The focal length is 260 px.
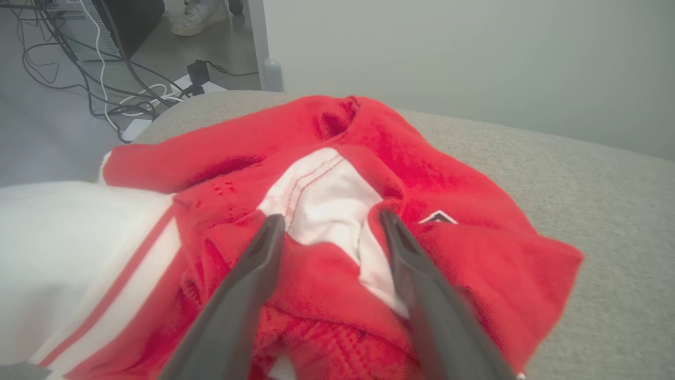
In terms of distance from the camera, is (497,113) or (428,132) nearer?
(428,132)

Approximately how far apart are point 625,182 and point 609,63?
0.30 m

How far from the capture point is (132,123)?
79.6cm

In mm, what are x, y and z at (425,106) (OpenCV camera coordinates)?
(180, -149, 514)

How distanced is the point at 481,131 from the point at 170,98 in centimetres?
94.3

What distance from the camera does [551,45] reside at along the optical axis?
1.270 ft

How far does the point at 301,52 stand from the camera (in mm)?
482

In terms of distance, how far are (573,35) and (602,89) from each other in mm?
129

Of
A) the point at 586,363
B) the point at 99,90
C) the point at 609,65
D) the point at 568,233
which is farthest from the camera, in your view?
the point at 99,90

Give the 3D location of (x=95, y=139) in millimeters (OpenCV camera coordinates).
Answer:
(-723, -130, 769)

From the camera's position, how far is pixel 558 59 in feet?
1.31

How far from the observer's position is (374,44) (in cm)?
44.3

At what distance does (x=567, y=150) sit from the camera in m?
0.26

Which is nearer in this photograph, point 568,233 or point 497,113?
point 568,233

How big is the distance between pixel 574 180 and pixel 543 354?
0.17 meters

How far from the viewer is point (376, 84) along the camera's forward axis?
501 mm

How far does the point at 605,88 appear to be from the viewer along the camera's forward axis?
1.369 feet
